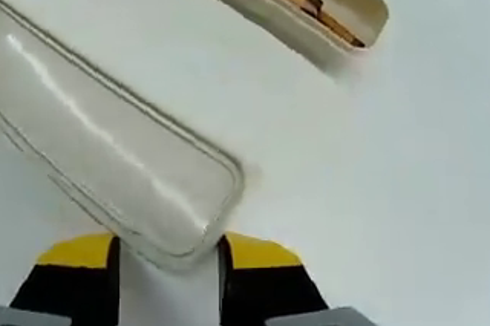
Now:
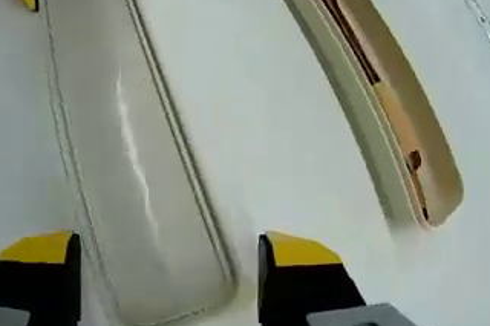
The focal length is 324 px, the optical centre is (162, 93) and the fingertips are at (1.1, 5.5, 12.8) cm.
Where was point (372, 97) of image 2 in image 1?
out of view
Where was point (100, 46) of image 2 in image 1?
[15, 64]
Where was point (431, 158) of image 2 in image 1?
out of view
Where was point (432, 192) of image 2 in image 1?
[354, 21]
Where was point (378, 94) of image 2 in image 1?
out of view
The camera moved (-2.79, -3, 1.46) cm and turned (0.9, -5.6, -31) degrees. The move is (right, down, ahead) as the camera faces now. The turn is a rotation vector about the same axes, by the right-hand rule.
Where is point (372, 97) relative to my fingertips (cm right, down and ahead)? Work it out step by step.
In image 1: out of view, so can't triangulate
Depth by eye ≈ 14.7 cm
Right of the camera ≈ 11.3 cm
Down from the camera ≈ 0.2 cm
From the fingertips = (right, down, depth) - fingertips = (11.3, 0.2, 14.7) - (1.1, 5.5, 12.8) = (10.2, -5.3, 1.9) cm
Between the fingers? no
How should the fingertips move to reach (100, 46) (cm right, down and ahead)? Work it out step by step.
In image 1: (15, 64)
Lens distortion: too large to triangulate
Depth by eye ≈ 16.7 cm
Right of the camera = (x - centre x) × depth / focal length = (100 - 162) × 16.7 / 324 = -3.2 cm
Down from the camera = (y - centre y) × depth / focal length = (46 - 93) × 16.7 / 324 = -2.4 cm
From the fingertips = (right, down, depth) - fingertips = (-3.2, -2.4, 16.7) - (1.1, 5.5, 12.8) = (-4.3, -7.9, 3.9) cm
Between the fingers? no
